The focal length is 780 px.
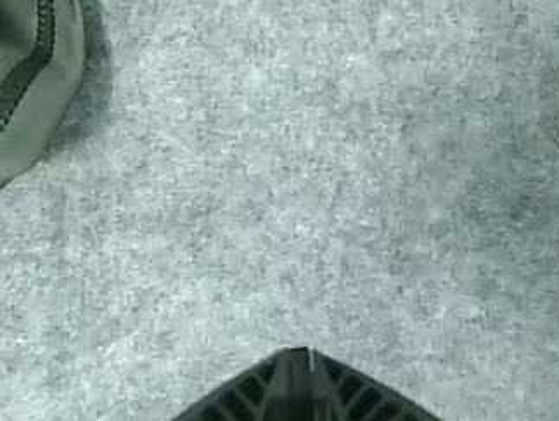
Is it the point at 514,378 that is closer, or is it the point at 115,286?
the point at 514,378

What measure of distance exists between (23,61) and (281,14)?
7.2 cm

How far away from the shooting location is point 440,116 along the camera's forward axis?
8.68 inches

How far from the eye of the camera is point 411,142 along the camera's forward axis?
0.222m

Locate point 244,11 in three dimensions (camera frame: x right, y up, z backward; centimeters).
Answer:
(-1.0, 5.8, -23.1)

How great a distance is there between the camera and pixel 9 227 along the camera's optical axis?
0.243 metres

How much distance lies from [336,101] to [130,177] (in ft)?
0.212

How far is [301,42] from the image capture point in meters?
0.228

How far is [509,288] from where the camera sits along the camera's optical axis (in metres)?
0.216

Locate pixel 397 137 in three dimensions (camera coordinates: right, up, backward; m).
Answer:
(0.034, 0.021, -0.222)

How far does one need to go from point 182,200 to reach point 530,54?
10.8 centimetres

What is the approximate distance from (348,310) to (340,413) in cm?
10.9

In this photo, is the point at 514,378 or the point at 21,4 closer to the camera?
the point at 514,378

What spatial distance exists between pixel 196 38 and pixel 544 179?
0.108 metres

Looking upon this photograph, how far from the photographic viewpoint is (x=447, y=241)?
0.219 meters

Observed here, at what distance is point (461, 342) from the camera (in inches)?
8.55

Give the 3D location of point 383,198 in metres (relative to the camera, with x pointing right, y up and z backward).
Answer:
(0.030, 0.004, -0.223)

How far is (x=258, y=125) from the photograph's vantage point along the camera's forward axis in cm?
23.0

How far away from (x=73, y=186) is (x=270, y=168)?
0.195ft

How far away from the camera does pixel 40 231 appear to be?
241 mm
